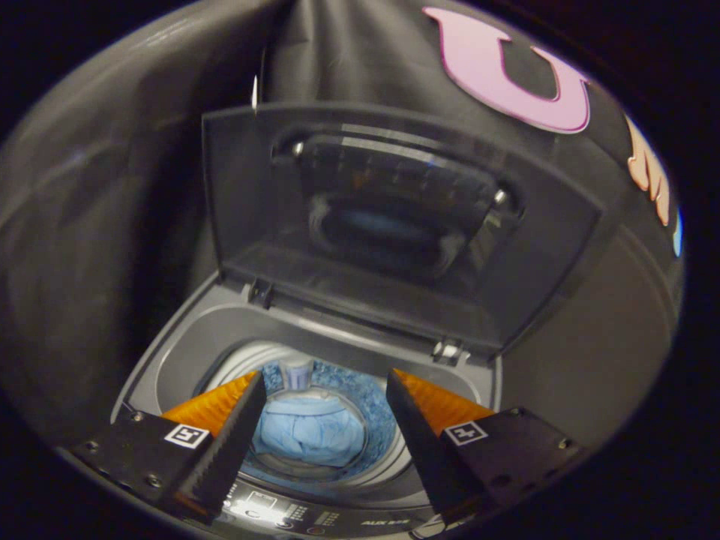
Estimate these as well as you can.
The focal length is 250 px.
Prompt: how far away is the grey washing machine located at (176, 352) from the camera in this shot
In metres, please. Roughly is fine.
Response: 0.19

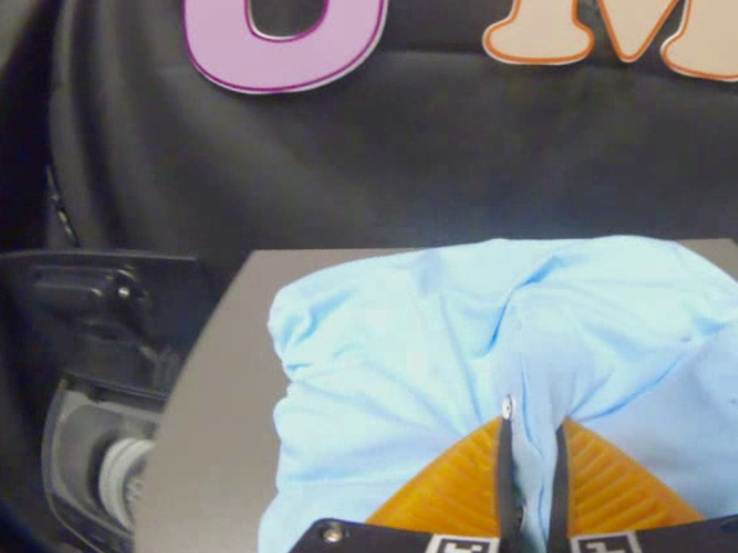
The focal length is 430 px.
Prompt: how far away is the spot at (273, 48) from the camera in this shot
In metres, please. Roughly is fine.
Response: 0.40

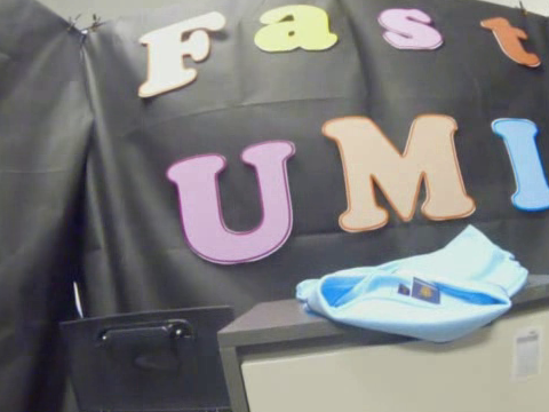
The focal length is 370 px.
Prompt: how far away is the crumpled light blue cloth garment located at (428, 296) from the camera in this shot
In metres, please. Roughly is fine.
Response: 0.29

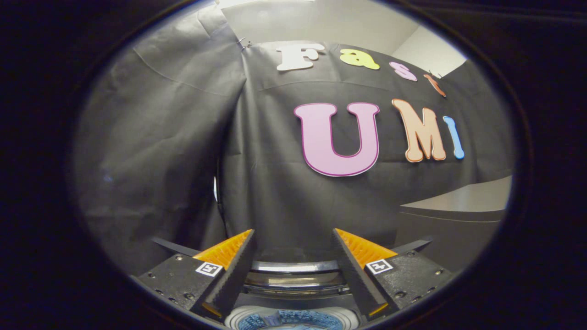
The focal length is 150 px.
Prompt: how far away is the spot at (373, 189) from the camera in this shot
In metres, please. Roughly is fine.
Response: 0.48

